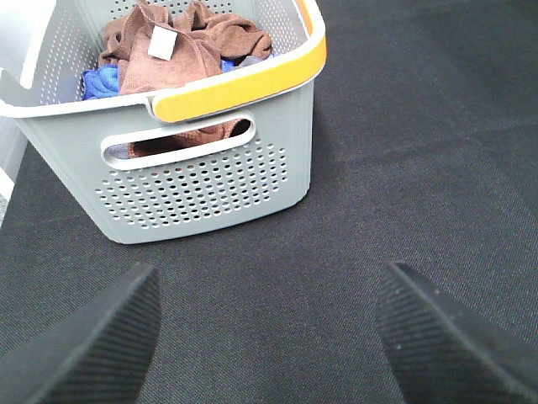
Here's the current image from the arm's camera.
Operator check: the grey perforated basket at 203,182 left or right of TCP? -> left
how far forward along the gripper's pointing direction is the grey perforated basket at 203,182 relative to the finger tips -> roughly 24.8 centimetres
Is the brown towel at 188,50 less than 90 centimetres from the gripper's fingertips? Write 1 for yes and 0 for no. -> 1
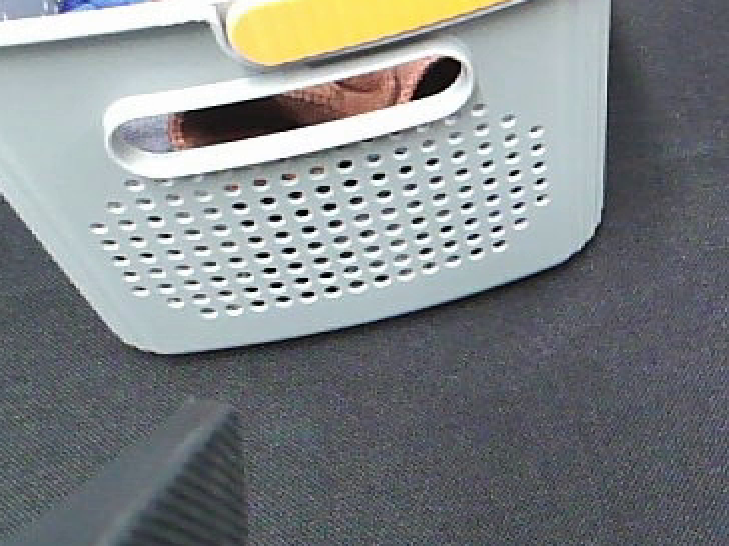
Operator check: the grey perforated basket at 367,205 left or right of TCP? -> left
how far forward along the gripper's pointing direction is the grey perforated basket at 367,205 relative to the finger tips -> roughly 25.0 centimetres
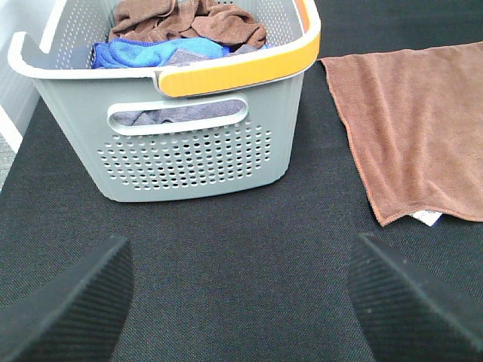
Operator check: the grey basket at 188,151 left or right of TCP? -> left
how far forward along the gripper's pointing direction is the grey basket at 188,151 relative to the finger tips -> roughly 24.7 centimetres
